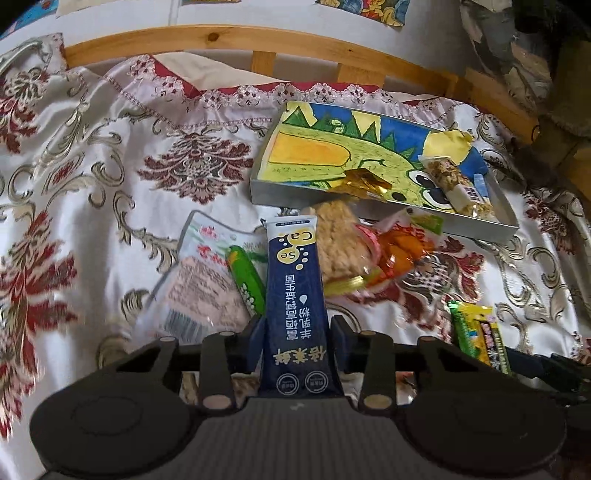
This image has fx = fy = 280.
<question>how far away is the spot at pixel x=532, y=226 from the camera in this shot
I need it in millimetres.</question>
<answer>316mm</answer>
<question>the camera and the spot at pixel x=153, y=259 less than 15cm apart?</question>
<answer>nope</answer>
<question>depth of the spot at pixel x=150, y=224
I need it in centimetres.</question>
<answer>24.7cm</answer>
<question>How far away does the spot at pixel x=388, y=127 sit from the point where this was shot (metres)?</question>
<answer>0.432m</answer>
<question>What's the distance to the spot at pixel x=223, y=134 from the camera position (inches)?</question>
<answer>15.6in</answer>
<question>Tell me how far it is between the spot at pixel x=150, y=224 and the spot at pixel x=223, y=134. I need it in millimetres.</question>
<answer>221mm</answer>
